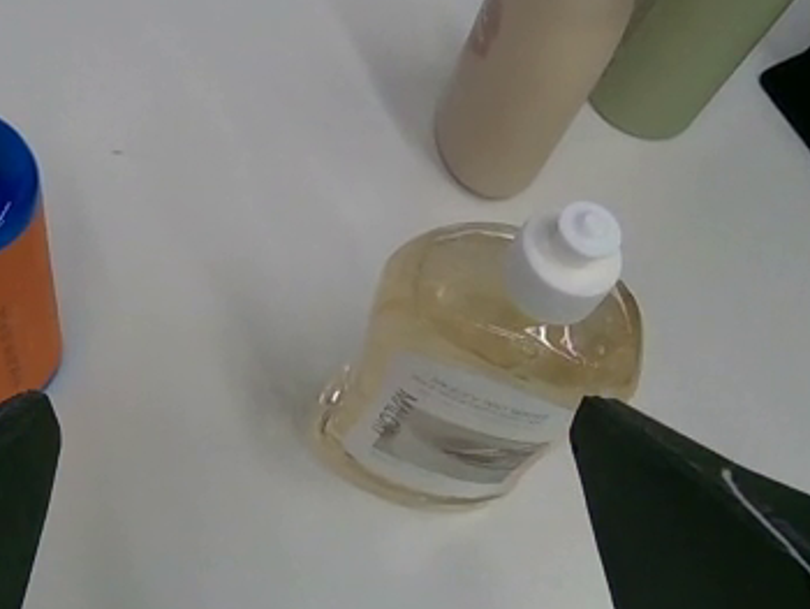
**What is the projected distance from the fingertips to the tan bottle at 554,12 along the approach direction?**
Still 0.26 m.

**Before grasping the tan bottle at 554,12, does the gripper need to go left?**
no

